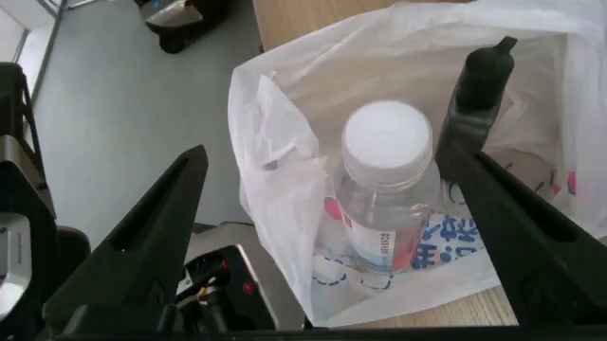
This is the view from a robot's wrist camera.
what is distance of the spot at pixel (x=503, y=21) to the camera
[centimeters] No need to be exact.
About 23 centimeters.

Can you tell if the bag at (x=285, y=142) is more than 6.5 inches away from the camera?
yes

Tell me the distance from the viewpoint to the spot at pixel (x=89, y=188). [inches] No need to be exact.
It's about 47 inches away.

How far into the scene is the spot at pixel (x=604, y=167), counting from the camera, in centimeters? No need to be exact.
It's 20 centimeters away.

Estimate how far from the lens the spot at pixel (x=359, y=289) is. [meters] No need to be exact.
The depth is 0.24 meters.

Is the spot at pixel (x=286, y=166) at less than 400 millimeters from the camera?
yes

